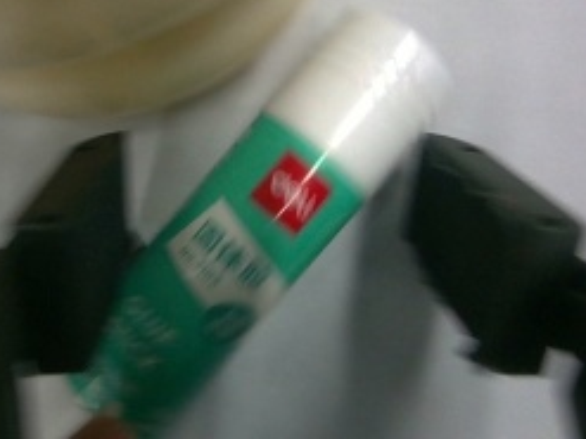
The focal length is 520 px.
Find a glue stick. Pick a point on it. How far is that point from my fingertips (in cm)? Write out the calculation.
Where the fingertips would meet: at (266, 188), depth ≈ 11.4 cm
Glue stick: at (316, 155), depth ≈ 8.6 cm
Forward = object depth - fingertip depth = 8.6 - 11.4 = -2.8 cm
Right of the fingertips ≈ 0.6 cm
Down from the fingertips ≈ -0.7 cm
Distance = √(forward² + right² + down²) = √((-2.8)² + 0.6² + (-0.7)²) = 2.9 cm
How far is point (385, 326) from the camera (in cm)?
10.5
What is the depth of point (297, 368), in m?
0.106
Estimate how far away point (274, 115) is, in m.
0.092
